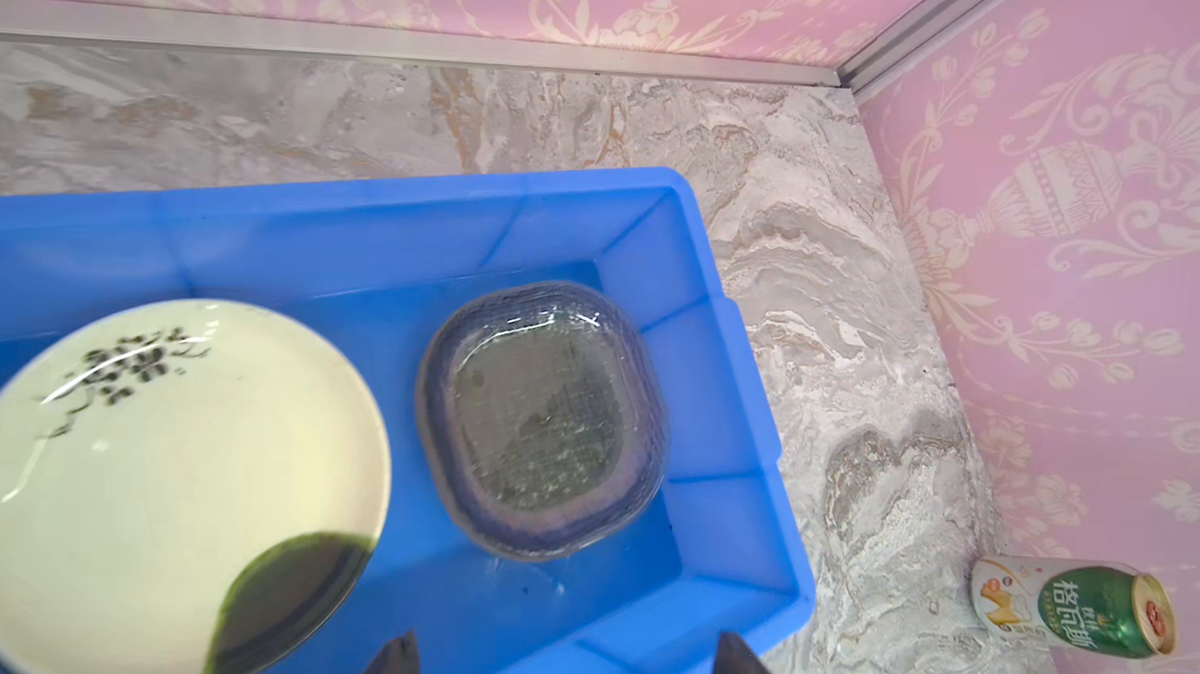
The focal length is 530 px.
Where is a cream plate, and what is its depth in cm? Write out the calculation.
Pixel: (143, 484)
Endpoints: (64, 338), (267, 668)
Size in the image = √((267 - 64)² + (668 - 338)²) = 387 px
True size ≈ 14.9 cm
Depth = focal length · true size / size in the image = 530 · 14.9 / 387 = 20.4 cm
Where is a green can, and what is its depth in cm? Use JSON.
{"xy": [1076, 606], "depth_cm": 41.2}
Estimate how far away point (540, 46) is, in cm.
41.5
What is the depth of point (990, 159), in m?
0.545
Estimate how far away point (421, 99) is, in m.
0.358
